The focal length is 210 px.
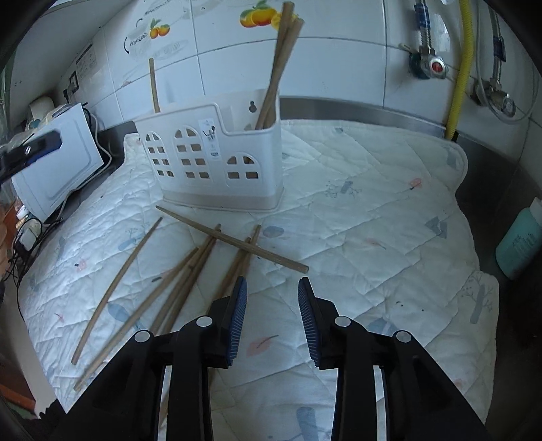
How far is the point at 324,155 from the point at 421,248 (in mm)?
210

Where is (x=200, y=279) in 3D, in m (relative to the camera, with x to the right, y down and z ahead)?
(-0.071, 0.049, 0.199)

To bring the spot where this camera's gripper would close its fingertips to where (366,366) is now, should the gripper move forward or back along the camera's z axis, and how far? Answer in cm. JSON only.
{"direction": "back", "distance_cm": 7.6}

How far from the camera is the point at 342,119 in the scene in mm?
277

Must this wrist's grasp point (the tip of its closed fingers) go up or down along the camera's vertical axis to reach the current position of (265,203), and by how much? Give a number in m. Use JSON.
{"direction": "up", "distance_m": 0.070}

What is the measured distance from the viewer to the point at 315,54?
0.232 meters

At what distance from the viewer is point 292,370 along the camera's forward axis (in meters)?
0.133

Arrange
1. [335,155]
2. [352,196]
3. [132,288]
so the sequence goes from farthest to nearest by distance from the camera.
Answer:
[335,155]
[352,196]
[132,288]

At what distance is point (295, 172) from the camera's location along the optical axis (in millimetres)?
325

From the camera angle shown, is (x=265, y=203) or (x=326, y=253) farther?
(x=265, y=203)

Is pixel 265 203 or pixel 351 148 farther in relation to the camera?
pixel 351 148

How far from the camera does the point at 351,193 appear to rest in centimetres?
27.7

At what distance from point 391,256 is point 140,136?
347mm

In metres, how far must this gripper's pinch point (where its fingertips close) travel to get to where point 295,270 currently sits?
0.074

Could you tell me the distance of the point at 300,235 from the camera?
231 mm

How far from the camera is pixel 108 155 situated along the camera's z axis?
1.712 ft

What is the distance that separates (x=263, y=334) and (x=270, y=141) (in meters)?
0.183

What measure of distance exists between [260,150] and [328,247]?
12.5 cm

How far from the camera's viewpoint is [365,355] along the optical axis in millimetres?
59

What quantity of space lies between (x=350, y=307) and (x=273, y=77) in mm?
202

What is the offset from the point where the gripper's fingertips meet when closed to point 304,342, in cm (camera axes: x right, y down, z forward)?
(2.6, 5.3, 2.0)

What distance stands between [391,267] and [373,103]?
25.2cm

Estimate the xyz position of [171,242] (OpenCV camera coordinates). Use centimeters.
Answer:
(-12.4, 1.4, 24.0)

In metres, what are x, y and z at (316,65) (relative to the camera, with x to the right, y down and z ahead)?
(0.072, -0.258, 0.245)

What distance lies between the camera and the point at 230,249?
0.224 m

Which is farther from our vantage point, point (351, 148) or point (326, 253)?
point (351, 148)

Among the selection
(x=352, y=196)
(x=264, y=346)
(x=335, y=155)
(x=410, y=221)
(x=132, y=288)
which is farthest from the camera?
(x=335, y=155)
